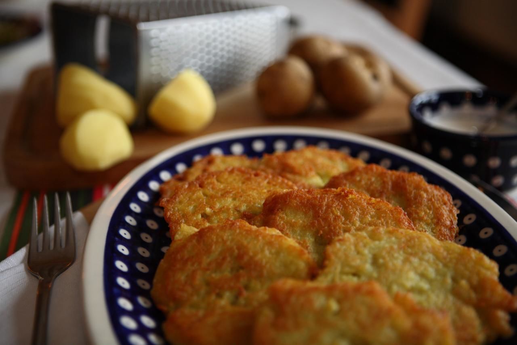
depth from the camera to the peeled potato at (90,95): 21 in
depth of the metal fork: 16 in
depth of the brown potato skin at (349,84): 22 in
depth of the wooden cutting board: 24 in
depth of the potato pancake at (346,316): 13 in
